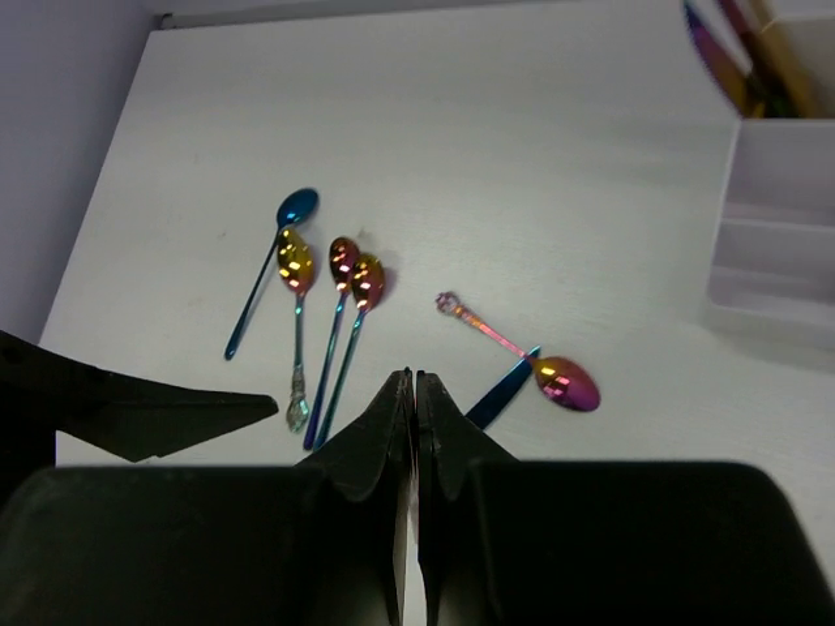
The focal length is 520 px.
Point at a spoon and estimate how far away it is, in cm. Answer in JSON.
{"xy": [564, 381], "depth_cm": 39.2}
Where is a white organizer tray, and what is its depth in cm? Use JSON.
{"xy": [773, 270], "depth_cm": 34.7}
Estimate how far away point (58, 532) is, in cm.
3.1
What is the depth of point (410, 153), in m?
0.515
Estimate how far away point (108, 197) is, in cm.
72.2
